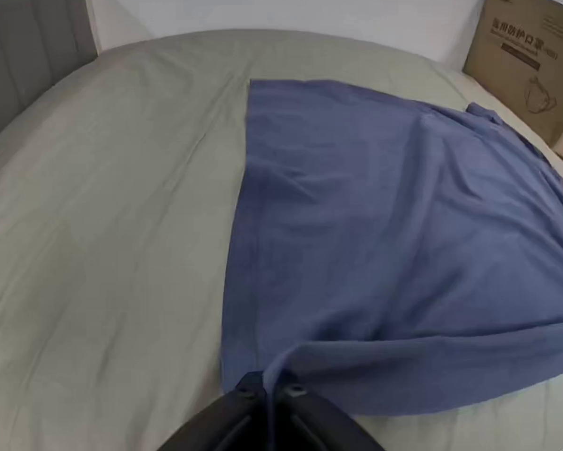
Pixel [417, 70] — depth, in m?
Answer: Maybe 0.636 m.
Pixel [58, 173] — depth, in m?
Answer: Maybe 0.238 m.
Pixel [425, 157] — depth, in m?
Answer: Maybe 0.284 m.
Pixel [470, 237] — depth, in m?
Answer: Maybe 0.211 m.
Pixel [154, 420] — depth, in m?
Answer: Maybe 0.107 m.
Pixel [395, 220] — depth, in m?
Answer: Maybe 0.215 m.
